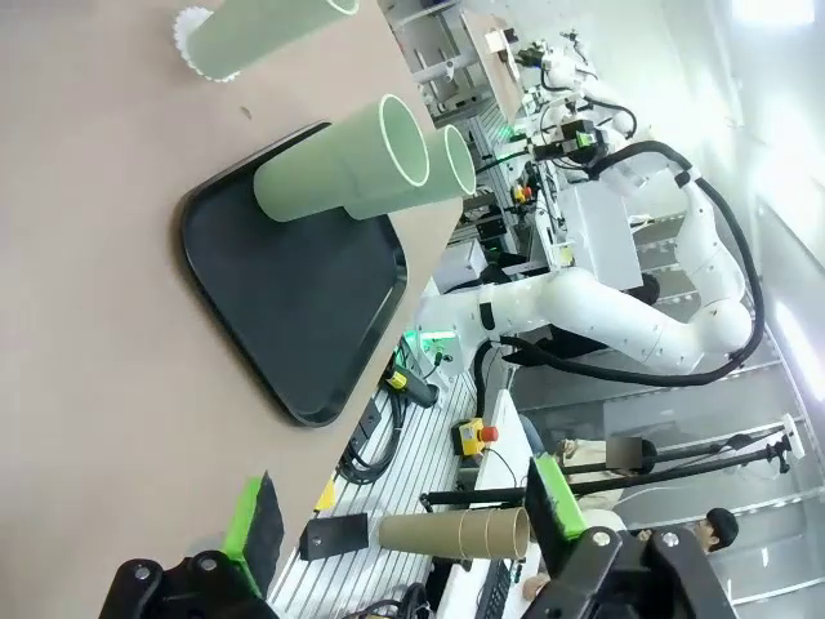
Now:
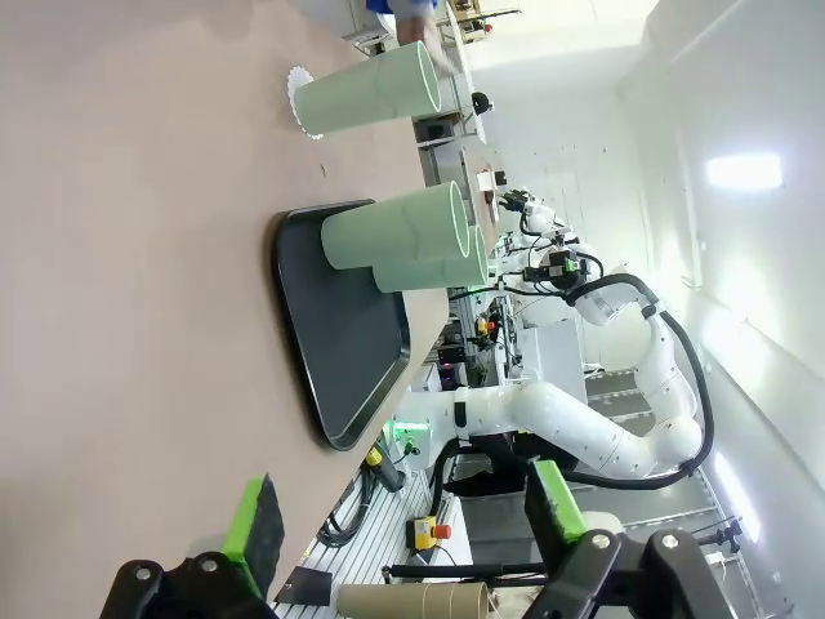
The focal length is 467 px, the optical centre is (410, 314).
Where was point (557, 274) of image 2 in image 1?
[572, 148]
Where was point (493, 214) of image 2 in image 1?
[512, 73]
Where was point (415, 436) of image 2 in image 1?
[444, 344]
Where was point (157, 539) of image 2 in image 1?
hidden
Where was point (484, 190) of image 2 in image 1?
[495, 50]
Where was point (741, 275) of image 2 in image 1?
[784, 115]
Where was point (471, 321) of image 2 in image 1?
[505, 190]
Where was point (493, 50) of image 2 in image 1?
out of view
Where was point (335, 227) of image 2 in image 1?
[270, 176]
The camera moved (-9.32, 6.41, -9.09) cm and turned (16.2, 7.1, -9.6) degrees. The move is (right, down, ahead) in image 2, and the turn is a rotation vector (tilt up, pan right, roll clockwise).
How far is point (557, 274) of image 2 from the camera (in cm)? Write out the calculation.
In image 1: (572, 148)
Lens distortion: too large to triangulate
Depth by eye: about 98.9 cm
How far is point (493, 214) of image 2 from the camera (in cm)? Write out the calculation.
In image 1: (512, 73)
Lens distortion: too large to triangulate
Depth by eye: about 280.8 cm
